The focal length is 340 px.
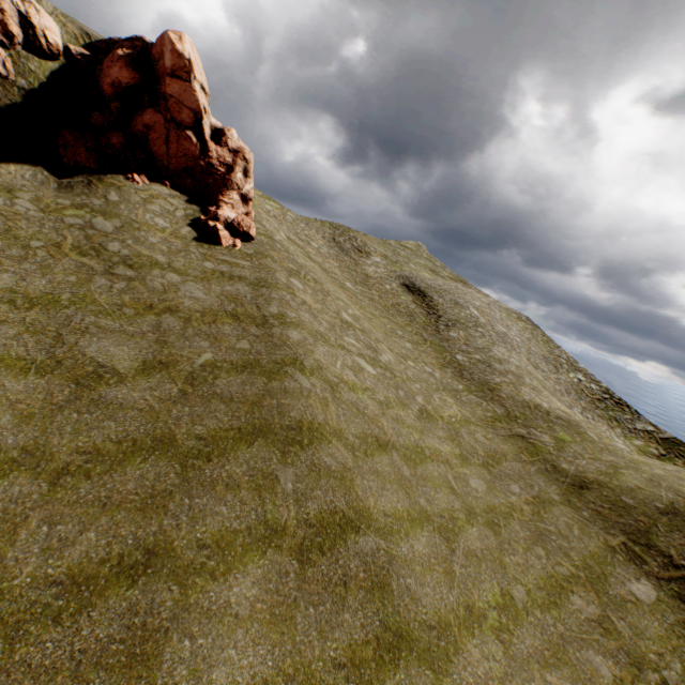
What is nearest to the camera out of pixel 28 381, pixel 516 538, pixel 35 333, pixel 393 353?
pixel 28 381

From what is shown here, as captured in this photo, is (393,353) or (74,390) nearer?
(74,390)

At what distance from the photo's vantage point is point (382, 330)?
27.7 m

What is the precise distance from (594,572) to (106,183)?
30065 mm

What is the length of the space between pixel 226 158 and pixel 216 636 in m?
25.0

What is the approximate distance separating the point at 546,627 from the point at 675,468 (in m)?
17.2

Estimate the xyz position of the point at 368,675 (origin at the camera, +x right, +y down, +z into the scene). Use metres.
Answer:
(0.64, 8.10, 8.32)

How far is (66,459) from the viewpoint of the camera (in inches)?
365

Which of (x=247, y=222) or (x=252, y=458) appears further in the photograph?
(x=247, y=222)

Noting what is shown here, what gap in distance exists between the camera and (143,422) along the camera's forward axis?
10.7m

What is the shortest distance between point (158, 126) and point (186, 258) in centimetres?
928

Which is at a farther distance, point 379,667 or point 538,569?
point 538,569

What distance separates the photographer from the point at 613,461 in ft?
68.0

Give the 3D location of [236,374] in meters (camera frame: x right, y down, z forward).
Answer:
(-4.14, 1.23, 13.31)

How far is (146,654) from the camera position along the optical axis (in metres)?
6.99

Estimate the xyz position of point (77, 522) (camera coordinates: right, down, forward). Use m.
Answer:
(-6.46, 4.40, 8.35)

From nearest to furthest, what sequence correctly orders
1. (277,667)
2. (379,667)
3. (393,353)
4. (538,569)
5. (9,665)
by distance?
(9,665), (277,667), (379,667), (538,569), (393,353)

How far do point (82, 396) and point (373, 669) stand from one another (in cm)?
1109

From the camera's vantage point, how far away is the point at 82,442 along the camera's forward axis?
9.71 metres

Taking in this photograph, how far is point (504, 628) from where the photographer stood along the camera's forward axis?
10.9 m

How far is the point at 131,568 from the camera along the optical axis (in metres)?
7.98

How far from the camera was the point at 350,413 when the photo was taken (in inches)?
583

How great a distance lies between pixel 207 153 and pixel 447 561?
84.1 ft
